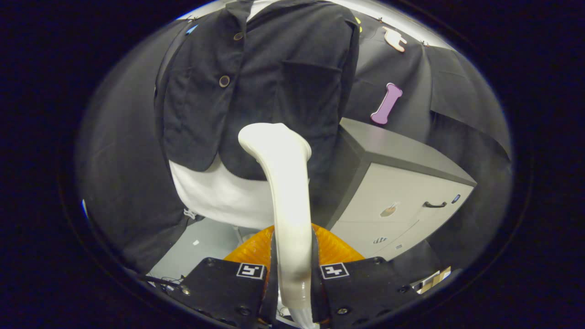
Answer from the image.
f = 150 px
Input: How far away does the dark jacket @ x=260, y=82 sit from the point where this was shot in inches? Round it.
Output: 8 inches
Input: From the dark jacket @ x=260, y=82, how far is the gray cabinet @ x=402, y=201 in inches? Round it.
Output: 14 inches
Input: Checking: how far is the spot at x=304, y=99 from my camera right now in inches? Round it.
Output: 8 inches
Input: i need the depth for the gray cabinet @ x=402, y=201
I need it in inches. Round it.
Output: 9 inches
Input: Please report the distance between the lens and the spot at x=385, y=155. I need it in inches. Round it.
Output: 7 inches
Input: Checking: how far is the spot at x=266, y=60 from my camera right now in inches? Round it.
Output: 7 inches
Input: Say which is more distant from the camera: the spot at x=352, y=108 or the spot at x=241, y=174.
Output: the spot at x=352, y=108
